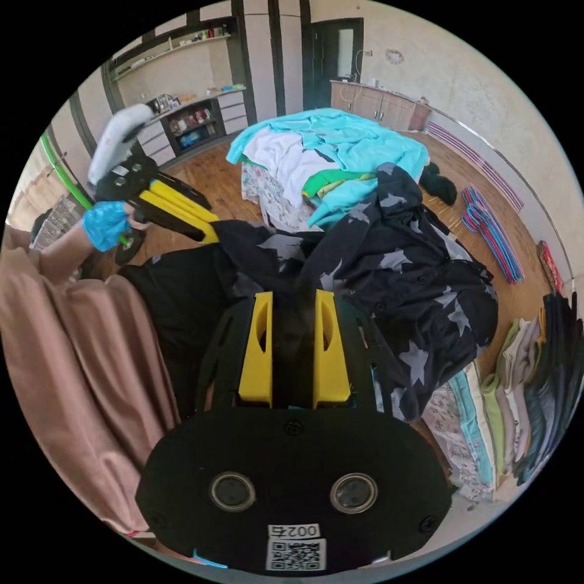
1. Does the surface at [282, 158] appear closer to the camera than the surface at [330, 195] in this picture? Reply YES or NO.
NO
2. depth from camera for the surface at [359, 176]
42.1 cm
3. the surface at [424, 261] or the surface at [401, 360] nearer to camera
the surface at [401, 360]
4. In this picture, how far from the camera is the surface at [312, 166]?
40.9 cm
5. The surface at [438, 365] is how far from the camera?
24.8 cm
